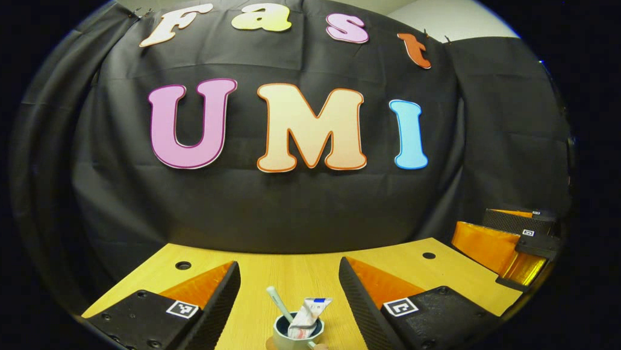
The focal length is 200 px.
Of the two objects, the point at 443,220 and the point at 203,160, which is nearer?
the point at 203,160

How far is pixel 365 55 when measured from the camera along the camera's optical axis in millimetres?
593

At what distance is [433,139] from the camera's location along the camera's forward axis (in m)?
0.664

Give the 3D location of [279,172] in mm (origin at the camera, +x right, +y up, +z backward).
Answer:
(-91, 7, -554)

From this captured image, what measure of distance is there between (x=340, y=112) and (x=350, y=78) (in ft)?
0.521

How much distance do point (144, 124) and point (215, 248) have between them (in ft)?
1.697

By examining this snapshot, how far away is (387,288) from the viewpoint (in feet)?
0.299

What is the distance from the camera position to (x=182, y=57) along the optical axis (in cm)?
43.1

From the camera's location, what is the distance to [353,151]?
0.606 m

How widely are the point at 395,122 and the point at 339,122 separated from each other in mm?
227

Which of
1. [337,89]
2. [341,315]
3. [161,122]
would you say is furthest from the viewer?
[337,89]

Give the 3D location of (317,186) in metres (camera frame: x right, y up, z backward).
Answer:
(0.023, -0.039, -0.591)

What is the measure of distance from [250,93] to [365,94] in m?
0.384

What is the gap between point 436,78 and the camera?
2.248 feet

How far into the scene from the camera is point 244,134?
510 millimetres

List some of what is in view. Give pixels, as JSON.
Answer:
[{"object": "round coaster", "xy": [274, 349]}, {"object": "desk", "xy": [255, 325]}, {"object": "toothbrush", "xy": [279, 303]}]

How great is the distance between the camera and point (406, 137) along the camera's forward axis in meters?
0.631

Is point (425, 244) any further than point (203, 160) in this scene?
Yes
